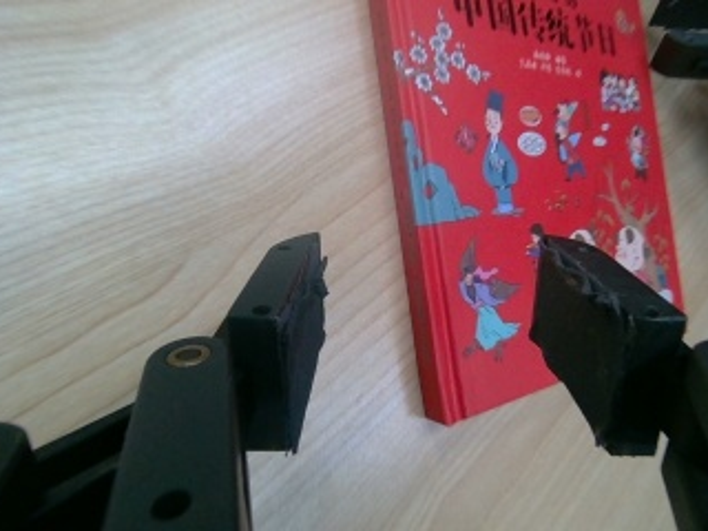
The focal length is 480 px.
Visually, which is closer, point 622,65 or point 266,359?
point 266,359

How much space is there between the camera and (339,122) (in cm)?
16.6

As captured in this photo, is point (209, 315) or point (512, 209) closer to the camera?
point (209, 315)

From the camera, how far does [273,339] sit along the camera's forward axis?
2.97 inches

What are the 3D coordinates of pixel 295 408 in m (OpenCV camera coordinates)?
(-0.010, 0.025, 0.085)

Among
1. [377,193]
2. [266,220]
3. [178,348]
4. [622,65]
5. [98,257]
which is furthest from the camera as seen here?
[622,65]

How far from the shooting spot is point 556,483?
0.204 metres

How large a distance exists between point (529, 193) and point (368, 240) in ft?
0.247

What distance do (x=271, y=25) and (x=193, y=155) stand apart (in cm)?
5.2

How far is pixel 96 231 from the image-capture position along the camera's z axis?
12.7 cm

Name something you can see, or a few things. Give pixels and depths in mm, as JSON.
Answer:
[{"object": "red book", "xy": [512, 142], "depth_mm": 191}]

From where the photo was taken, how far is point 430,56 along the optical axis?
0.174 metres

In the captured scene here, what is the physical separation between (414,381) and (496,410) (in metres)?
0.043

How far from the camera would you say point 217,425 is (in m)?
0.059

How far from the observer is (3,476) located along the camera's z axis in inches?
2.11

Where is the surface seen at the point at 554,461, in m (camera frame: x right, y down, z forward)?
(0.088, 0.086, 0.205)

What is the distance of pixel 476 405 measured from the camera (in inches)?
6.71

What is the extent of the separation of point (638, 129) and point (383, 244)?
0.167 meters
